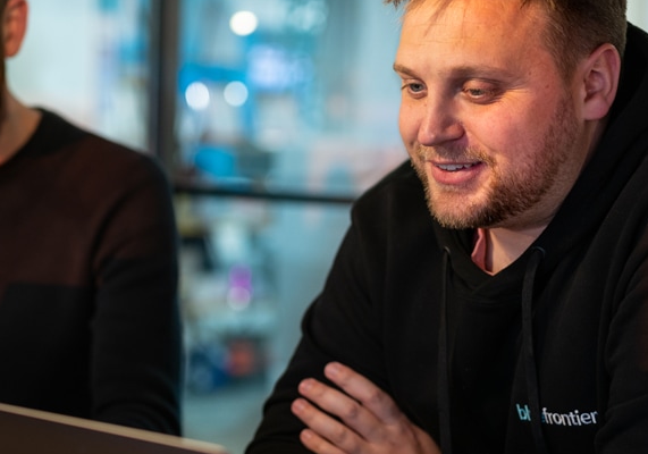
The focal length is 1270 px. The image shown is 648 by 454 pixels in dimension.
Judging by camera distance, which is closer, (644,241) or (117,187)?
(644,241)

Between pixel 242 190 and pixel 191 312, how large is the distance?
21.0 inches

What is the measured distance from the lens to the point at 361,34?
14.2 feet

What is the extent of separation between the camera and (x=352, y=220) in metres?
1.91

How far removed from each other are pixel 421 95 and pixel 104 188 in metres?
0.83

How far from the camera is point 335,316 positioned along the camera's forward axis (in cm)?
183

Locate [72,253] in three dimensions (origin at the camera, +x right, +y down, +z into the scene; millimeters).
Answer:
(-441, 47, 2204)

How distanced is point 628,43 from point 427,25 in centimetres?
32

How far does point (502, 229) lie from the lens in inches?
67.5

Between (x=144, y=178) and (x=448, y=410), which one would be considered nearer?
(x=448, y=410)

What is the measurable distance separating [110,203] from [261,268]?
7.91 feet

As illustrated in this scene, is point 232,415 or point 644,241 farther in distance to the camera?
point 232,415

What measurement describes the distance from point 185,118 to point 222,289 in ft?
2.17

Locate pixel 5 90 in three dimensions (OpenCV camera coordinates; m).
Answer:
(-0.58, -0.25, 2.28)

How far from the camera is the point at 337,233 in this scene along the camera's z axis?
173 inches

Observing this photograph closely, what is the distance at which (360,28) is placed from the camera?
4.34 meters

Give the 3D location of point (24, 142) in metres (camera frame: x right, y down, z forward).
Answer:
(-0.55, -0.15, 2.30)

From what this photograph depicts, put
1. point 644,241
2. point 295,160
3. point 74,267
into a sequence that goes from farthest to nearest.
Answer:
1. point 295,160
2. point 74,267
3. point 644,241

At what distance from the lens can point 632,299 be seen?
4.85 ft

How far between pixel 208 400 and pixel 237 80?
3.93ft

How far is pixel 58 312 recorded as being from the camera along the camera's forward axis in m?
2.20

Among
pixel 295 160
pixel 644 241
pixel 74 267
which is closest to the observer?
pixel 644 241

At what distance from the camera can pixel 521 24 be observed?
1538 mm
